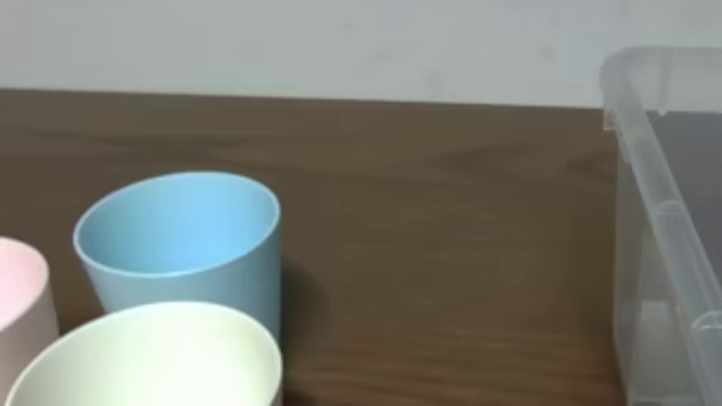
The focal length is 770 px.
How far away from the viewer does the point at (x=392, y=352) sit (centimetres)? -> 36.3 centimetres
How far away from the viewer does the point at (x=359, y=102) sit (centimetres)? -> 61.9 centimetres
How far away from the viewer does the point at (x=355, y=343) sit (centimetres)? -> 37.1 centimetres
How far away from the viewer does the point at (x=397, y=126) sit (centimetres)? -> 58.1 centimetres
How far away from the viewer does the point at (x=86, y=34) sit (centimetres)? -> 63.1 centimetres
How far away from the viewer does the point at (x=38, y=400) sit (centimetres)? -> 24.7 centimetres
